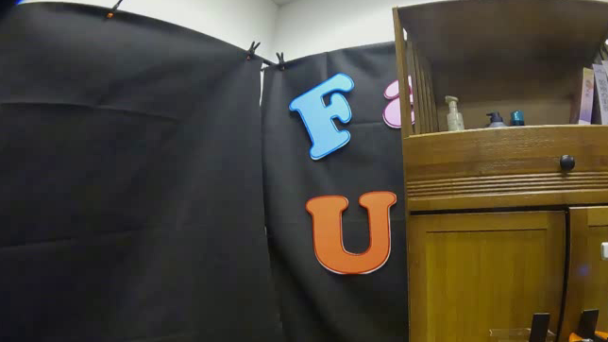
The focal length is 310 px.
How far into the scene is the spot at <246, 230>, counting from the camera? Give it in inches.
~37.5 in.
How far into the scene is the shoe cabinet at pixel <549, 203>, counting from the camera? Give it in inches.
~13.6 in.
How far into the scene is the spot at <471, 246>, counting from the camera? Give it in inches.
~16.3 in.
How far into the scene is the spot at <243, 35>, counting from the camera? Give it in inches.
~61.2 in.
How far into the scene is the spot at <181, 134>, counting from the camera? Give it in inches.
~34.8 in.
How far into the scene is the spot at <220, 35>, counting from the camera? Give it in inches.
~56.6 in.
